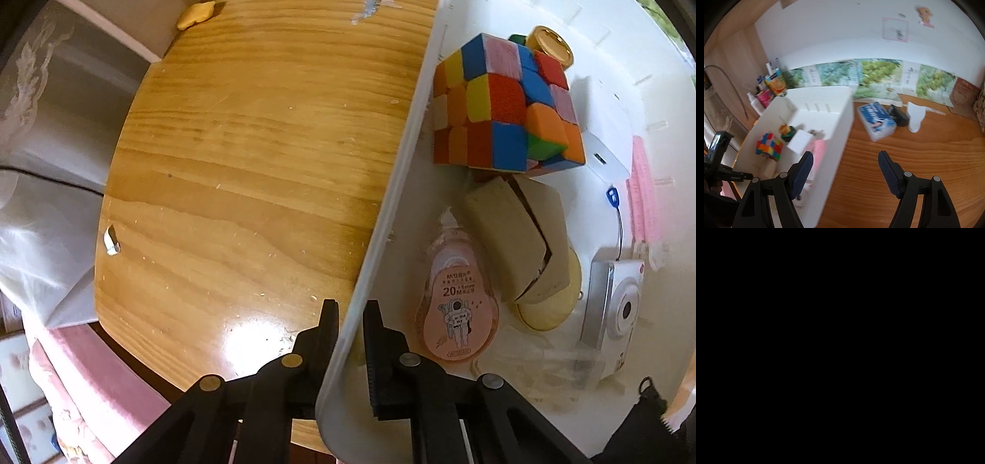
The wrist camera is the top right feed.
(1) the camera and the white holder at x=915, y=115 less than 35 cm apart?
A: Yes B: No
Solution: A
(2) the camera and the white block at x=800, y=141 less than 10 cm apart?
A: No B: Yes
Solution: A
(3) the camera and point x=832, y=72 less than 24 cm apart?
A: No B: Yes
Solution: A
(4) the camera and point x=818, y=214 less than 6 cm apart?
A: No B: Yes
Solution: A
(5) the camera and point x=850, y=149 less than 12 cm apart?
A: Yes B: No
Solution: B
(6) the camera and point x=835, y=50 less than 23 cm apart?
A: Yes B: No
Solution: B
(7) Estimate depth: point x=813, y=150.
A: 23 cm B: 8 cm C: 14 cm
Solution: A
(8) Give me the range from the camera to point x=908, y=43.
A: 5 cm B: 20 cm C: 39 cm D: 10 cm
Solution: B
